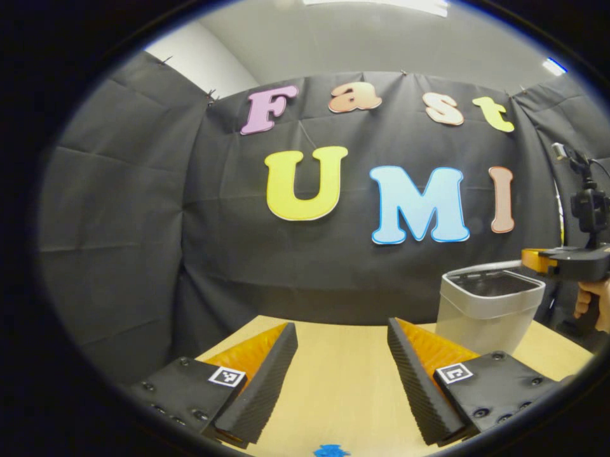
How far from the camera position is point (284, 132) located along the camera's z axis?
63.8 centimetres

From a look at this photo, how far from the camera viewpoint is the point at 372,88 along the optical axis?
55.0 cm

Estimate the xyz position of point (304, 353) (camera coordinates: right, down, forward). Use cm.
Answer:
(-1.6, 33.0, 39.1)

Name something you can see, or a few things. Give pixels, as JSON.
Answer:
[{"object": "garbage bin", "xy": [487, 308]}, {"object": "wooden desk", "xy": [345, 393]}]

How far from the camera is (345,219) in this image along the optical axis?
55.3 cm

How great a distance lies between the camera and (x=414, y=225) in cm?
49.3

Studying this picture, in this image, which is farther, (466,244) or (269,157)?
(269,157)

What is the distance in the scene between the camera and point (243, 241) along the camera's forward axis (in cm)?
65.2

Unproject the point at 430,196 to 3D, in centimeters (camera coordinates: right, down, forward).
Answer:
(34.7, -10.7, 48.3)

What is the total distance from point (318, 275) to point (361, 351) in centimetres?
27.3

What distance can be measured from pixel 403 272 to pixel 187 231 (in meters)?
0.815

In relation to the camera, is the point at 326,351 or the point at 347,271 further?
the point at 347,271

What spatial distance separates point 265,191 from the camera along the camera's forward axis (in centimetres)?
63.6

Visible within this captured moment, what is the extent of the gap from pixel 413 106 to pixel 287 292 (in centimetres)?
81.9

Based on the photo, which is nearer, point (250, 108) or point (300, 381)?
point (300, 381)

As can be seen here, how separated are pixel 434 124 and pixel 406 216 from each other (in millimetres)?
382

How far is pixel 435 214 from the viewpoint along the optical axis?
47.9cm

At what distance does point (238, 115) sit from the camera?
0.719 m
